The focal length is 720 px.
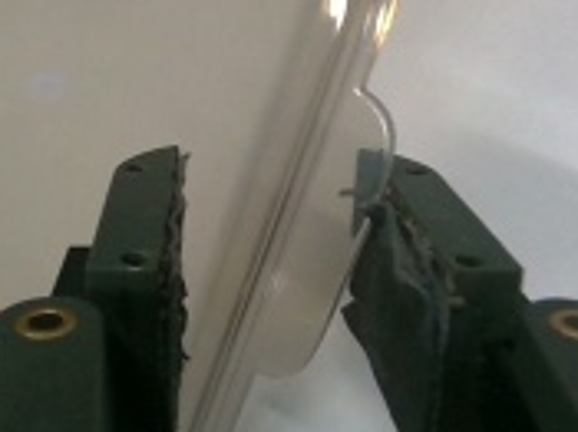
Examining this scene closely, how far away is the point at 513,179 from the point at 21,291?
95 millimetres

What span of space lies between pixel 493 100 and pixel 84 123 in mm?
86

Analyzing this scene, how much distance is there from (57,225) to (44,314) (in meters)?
0.082

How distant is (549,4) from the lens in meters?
0.132

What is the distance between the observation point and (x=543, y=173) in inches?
4.82

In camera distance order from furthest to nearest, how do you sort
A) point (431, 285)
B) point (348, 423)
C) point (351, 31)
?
point (351, 31) → point (348, 423) → point (431, 285)

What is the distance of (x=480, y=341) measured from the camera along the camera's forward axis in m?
0.077

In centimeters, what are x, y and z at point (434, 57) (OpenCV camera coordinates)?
(2.7, -2.9, 13.5)

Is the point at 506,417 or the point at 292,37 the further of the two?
the point at 292,37

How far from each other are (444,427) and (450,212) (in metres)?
0.024

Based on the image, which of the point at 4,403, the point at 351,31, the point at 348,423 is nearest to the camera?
the point at 4,403

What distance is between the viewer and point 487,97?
12.9 centimetres

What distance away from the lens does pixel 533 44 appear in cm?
13.0

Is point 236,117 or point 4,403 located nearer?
point 4,403

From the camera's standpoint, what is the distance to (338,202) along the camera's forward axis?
98 millimetres

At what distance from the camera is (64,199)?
15.1 cm

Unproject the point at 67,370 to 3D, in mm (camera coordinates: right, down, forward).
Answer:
(-20, 14, 63)

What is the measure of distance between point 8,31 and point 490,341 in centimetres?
14.7

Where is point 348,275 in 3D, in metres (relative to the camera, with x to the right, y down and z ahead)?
(0.008, 0.008, 0.099)

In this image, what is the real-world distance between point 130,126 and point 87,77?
20mm

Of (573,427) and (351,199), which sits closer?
(573,427)

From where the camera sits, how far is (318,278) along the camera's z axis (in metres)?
0.098

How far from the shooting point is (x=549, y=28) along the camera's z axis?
5.13 inches
